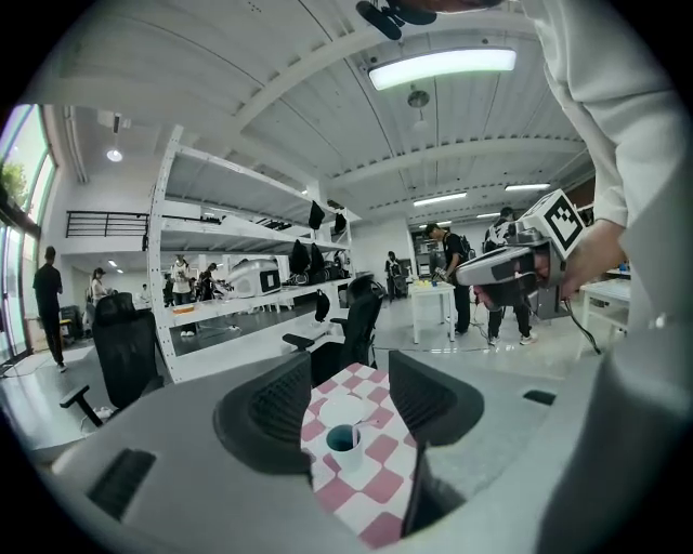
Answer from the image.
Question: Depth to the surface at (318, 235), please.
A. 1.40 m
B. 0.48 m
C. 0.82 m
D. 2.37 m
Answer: D

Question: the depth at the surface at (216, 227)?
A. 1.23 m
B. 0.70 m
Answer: B

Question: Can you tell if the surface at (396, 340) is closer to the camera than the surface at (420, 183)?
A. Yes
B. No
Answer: A

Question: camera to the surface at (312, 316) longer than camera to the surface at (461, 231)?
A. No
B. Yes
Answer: A

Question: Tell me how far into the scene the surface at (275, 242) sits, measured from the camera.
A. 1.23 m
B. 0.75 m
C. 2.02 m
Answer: A

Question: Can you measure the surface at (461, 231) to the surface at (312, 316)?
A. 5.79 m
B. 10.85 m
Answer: A

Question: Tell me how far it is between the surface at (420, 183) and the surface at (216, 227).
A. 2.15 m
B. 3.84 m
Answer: B

